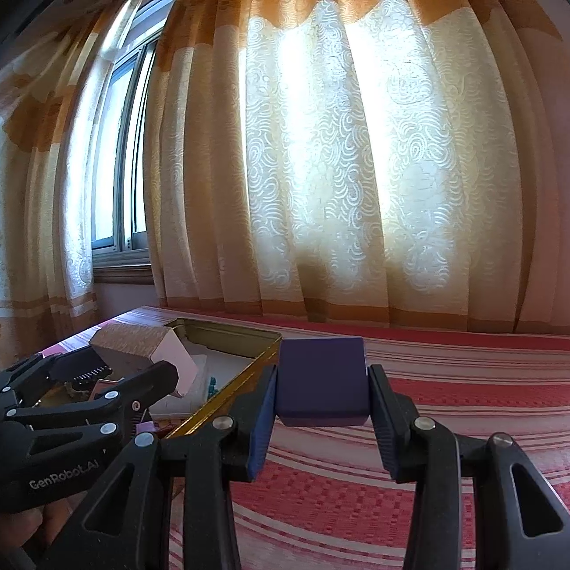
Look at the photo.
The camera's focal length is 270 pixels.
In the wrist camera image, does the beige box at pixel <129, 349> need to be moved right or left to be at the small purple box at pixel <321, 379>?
right
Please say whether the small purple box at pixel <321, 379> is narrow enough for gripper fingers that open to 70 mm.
yes
